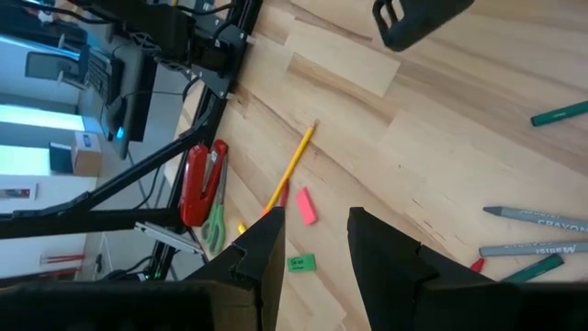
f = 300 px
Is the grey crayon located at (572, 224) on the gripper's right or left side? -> Right
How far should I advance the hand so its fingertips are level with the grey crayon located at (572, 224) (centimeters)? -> About 8.9 cm
